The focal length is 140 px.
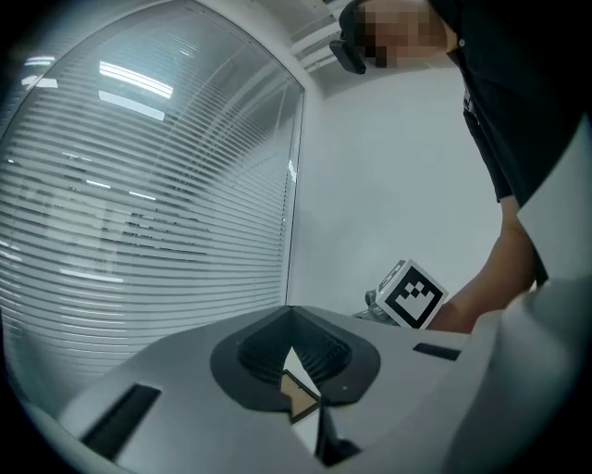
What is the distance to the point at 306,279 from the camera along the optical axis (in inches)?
25.84

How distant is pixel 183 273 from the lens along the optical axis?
1.018ft

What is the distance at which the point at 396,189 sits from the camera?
54.9cm

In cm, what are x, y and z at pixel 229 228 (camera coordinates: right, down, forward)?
(-21.2, -2.8, 42.9)

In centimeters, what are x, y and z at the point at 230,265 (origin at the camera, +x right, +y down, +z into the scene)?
(-21.0, 9.3, 42.6)

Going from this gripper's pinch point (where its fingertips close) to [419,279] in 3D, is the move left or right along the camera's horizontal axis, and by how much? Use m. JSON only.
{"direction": "right", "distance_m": 0.128}

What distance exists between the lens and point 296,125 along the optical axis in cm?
75.9

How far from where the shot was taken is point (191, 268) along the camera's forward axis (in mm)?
329

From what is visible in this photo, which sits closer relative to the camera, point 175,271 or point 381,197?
point 175,271

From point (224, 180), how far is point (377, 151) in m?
0.738

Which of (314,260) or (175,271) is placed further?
(314,260)

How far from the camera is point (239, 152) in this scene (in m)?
0.449

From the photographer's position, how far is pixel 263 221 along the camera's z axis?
0.559 meters

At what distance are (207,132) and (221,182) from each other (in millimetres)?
180

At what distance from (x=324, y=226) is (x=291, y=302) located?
16.19 inches

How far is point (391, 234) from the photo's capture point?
0.539 metres

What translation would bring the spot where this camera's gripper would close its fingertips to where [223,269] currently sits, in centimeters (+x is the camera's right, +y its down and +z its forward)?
(-23.3, 5.0, 29.3)

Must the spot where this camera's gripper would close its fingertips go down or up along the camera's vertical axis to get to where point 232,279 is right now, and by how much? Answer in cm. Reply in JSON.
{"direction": "down", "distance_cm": 8.6}

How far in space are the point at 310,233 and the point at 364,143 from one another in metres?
0.588

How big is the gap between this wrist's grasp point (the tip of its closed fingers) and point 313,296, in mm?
576

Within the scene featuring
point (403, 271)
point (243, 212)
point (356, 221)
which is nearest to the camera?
point (403, 271)

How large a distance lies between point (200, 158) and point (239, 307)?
501mm

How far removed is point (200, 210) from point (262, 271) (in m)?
0.321

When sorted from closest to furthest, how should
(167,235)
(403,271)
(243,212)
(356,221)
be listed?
(403,271) → (167,235) → (243,212) → (356,221)

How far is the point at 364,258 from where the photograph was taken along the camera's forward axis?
57.3 cm

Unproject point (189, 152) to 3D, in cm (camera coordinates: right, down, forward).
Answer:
(-30.8, -24.7, 31.1)

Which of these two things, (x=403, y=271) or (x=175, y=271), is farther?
(x=175, y=271)
